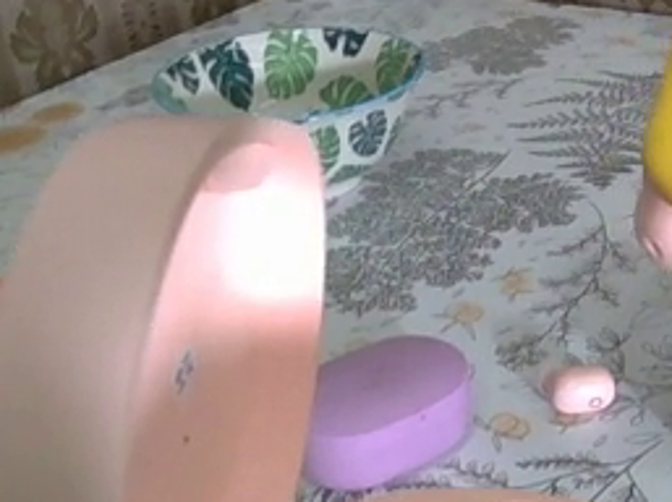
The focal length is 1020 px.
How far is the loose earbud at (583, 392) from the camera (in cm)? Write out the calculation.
True size ≈ 2.1 cm
Edges: (550, 392), (615, 392)
Size in the image = 615 - 550 = 65 px
Depth = focal length · true size / size in the image = 1020 · 2.1 / 65 = 33.0 cm
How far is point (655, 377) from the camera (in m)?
0.35
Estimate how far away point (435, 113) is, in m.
0.56
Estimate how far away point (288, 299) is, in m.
0.10
